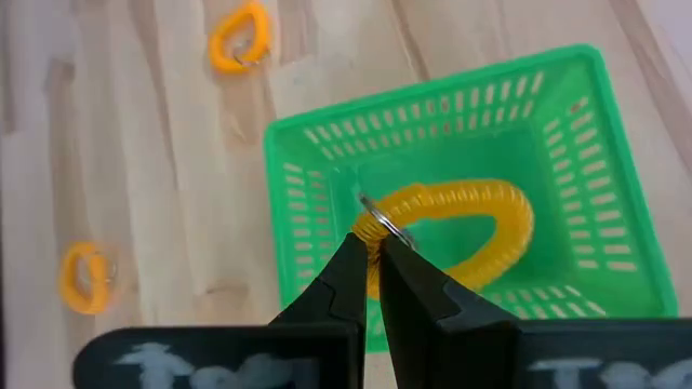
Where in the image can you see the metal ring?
(383, 219)

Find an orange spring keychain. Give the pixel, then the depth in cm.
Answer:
[476, 231], 19.6 cm

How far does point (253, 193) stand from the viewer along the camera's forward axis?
239 millimetres

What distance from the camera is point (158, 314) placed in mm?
247

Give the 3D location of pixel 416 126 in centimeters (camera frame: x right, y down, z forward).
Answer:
(3.8, -3.4, 18.6)

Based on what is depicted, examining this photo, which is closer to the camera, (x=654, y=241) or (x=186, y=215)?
(x=654, y=241)

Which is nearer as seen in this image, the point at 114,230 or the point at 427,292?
the point at 427,292

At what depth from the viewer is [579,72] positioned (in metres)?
0.145

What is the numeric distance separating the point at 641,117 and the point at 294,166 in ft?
0.604

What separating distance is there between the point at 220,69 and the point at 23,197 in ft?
0.703

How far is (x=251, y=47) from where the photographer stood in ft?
0.836

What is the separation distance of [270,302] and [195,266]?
63mm

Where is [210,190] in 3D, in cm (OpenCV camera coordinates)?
(-9.5, -0.1, 24.9)

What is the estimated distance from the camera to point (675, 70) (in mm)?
181

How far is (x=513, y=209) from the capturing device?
0.104m

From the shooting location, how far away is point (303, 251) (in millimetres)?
180

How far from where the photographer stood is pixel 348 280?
0.241ft

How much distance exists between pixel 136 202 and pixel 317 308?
10.07 inches

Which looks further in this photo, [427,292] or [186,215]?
[186,215]
